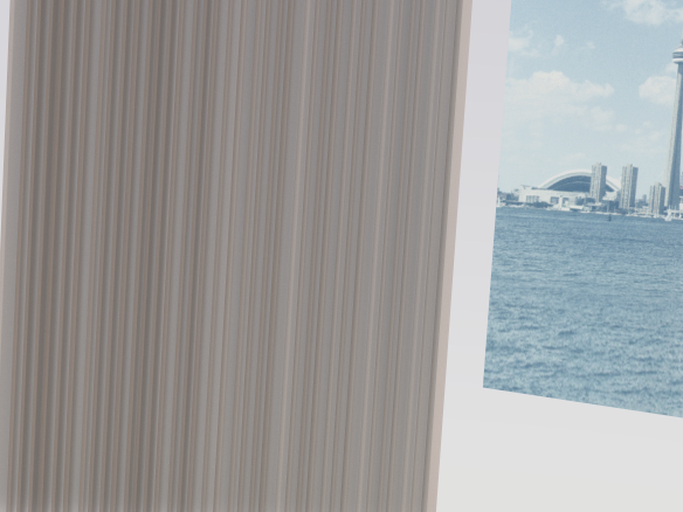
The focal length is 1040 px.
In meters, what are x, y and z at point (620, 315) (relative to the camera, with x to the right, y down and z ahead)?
(8.66, 1.83, 31.63)

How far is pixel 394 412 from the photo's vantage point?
2.65m

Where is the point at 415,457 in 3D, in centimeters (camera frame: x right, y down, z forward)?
(19, 52, 266)

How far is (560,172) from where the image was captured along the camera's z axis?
32503mm

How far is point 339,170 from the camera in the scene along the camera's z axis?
8.66 ft

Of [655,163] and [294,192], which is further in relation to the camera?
[655,163]

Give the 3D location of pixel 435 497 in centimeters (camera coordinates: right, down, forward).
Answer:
(25, 63, 270)

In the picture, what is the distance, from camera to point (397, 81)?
8.52ft

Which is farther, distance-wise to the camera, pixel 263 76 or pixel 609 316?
pixel 609 316

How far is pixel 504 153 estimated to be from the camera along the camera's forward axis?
33451 millimetres

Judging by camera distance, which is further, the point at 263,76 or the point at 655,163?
the point at 655,163

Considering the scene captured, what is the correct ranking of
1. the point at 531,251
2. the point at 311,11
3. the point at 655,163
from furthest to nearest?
the point at 531,251
the point at 655,163
the point at 311,11

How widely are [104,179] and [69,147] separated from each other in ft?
0.37

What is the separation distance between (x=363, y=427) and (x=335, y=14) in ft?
3.43

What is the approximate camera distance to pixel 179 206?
264 cm

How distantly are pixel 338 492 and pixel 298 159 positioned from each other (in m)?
0.86

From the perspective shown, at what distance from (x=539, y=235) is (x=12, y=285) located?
102 feet

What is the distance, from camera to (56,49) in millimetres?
2613

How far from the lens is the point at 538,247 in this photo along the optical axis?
3293 centimetres

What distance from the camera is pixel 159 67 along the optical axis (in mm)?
2602

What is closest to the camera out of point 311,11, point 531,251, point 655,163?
point 311,11

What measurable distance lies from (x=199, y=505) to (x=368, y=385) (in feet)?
1.76

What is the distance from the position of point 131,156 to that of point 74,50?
287 mm
